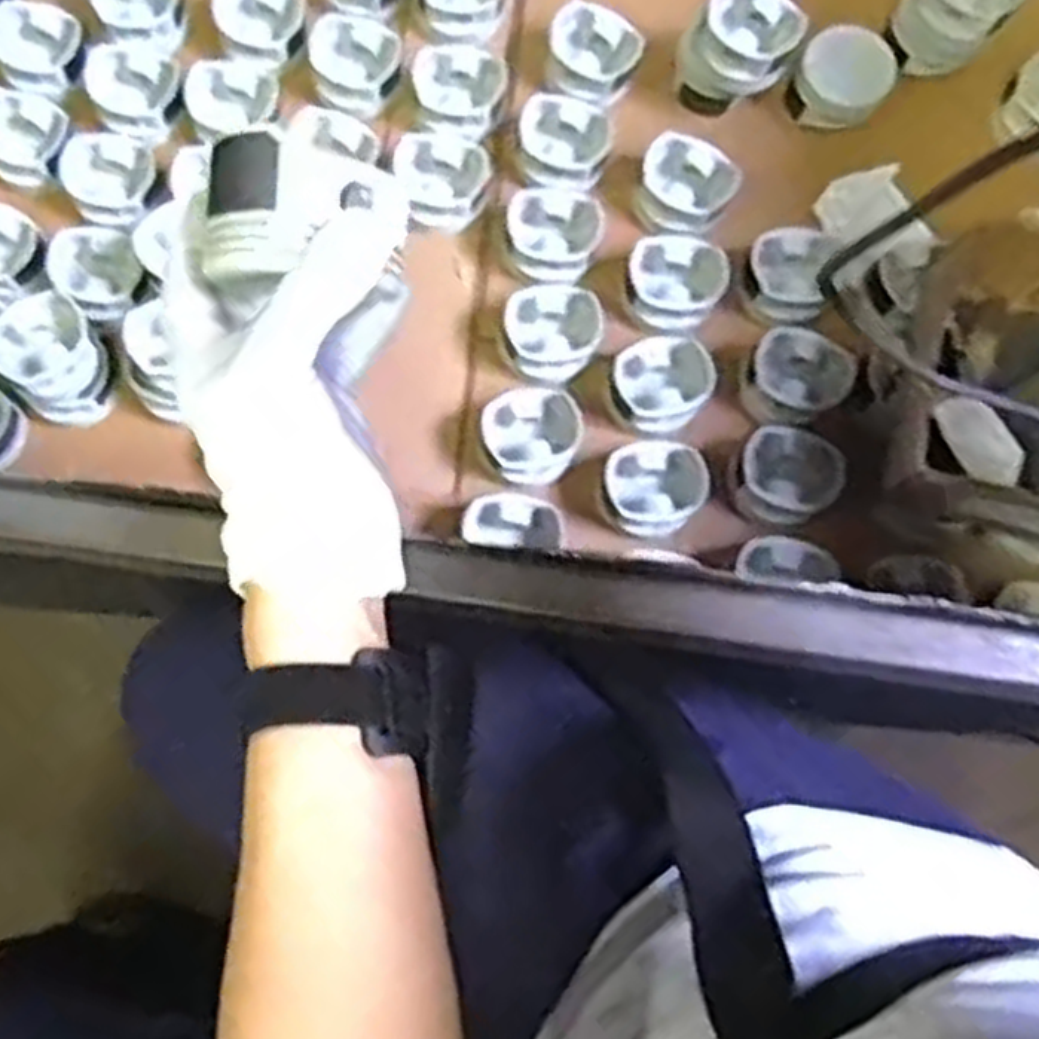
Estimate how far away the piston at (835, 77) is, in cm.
92.0
